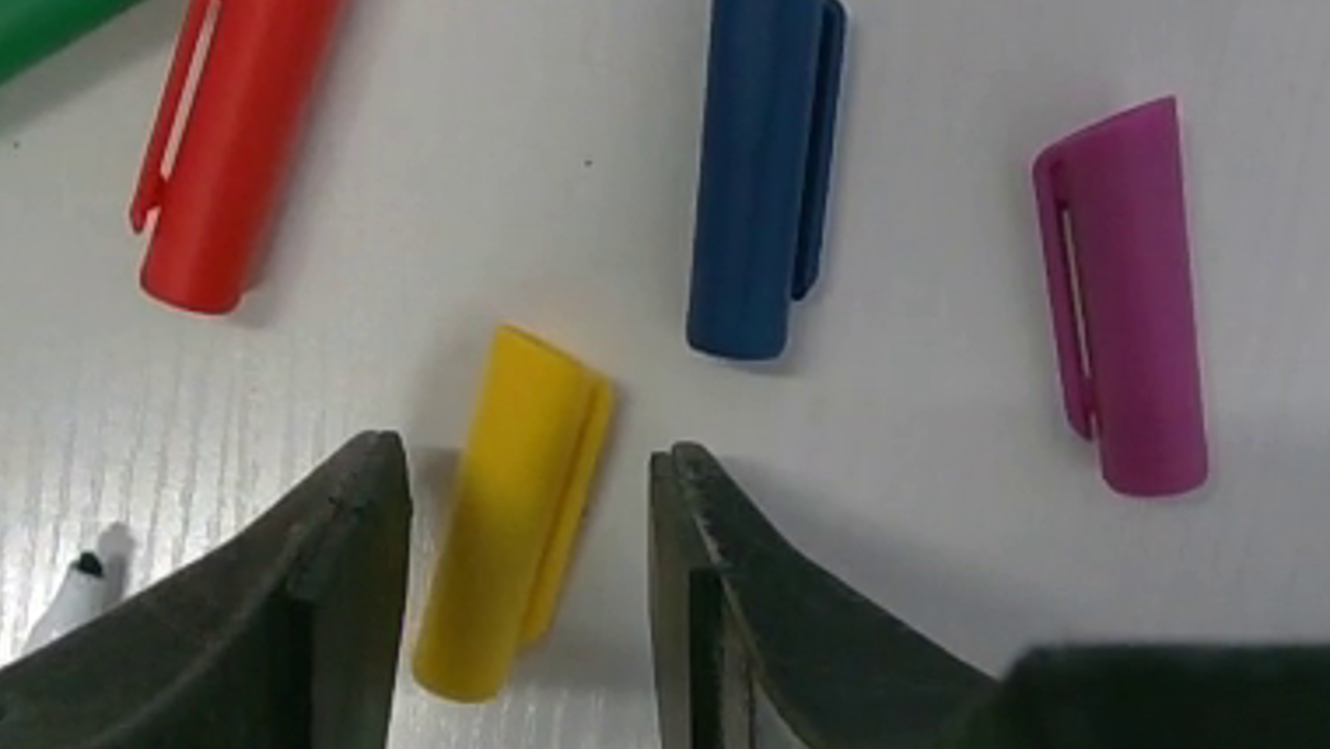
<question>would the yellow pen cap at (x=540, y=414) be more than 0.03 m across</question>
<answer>no</answer>
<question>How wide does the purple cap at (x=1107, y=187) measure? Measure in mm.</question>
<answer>about 14 mm</answer>
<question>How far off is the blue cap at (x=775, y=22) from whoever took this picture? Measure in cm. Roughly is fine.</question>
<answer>about 14 cm</answer>
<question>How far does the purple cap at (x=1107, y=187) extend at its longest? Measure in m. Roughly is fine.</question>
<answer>about 0.04 m</answer>
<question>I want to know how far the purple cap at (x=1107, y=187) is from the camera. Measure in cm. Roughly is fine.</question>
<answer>about 14 cm</answer>
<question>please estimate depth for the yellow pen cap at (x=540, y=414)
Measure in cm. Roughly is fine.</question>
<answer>about 15 cm</answer>
